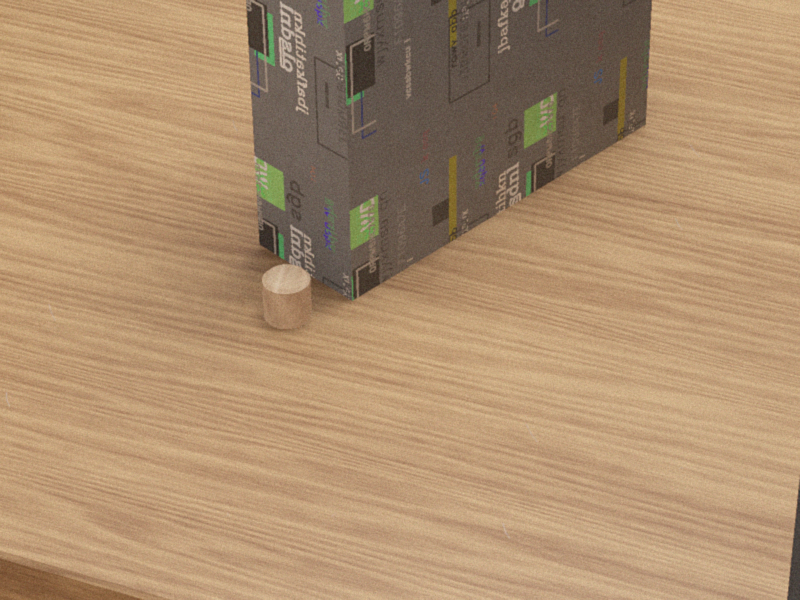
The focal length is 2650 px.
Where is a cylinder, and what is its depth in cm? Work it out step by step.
Pixel: (287, 296)
Opposite edges: (285, 264), (288, 329)
Size in pixels = sqrt((288 - 285)**2 + (329 - 264)**2) = 65 px
True size ~ 2.8 cm
Distance = focal length * true size / size in pixels = 2650 * 2.8 / 65 = 114.2 cm
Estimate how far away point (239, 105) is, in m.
1.286
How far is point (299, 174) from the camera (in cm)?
114.5
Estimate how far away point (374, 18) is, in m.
1.086
